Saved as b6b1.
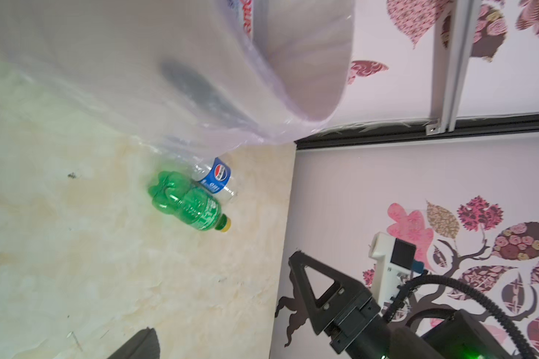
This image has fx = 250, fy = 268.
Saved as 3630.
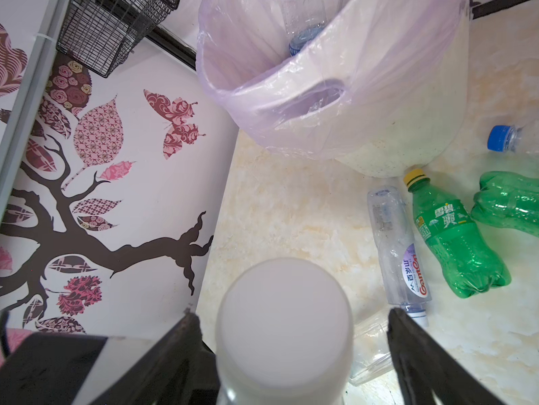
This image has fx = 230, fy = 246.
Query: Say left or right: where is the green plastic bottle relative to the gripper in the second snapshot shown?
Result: right
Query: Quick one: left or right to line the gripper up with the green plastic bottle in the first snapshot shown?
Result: left
